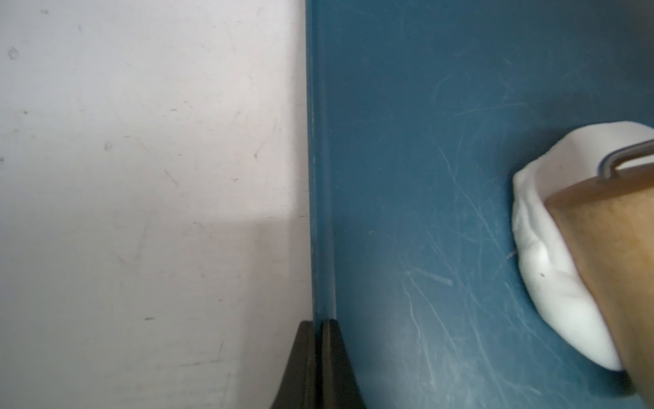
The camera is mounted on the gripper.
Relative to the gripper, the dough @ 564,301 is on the right.
